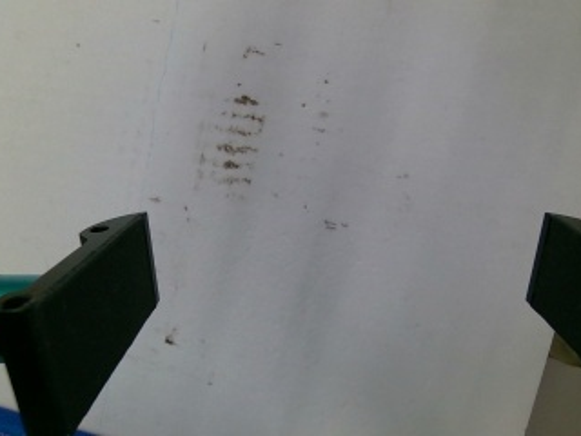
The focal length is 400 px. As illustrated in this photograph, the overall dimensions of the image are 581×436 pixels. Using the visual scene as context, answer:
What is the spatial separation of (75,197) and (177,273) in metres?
0.093

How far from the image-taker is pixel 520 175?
251 mm

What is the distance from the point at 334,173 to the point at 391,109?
0.056m

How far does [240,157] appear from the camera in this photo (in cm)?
27.5

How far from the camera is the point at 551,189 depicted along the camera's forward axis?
24.9 centimetres

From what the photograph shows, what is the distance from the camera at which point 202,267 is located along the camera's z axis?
0.929 ft

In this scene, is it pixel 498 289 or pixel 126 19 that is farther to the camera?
pixel 126 19

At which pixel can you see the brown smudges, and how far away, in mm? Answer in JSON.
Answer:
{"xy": [233, 149], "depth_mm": 275}

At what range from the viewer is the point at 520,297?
0.841 ft

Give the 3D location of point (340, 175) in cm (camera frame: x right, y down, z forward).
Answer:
(3.4, -2.9, 26.7)

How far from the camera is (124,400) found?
298mm

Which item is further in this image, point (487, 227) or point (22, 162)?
point (22, 162)

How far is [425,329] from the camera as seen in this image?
10.45 inches

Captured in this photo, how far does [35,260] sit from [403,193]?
27.3 centimetres

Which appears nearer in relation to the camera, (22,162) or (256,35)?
(256,35)

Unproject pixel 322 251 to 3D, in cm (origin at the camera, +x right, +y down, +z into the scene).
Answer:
(2.2, 2.3, 27.1)

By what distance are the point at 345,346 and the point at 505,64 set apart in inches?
8.48

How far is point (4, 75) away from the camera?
29.4 centimetres
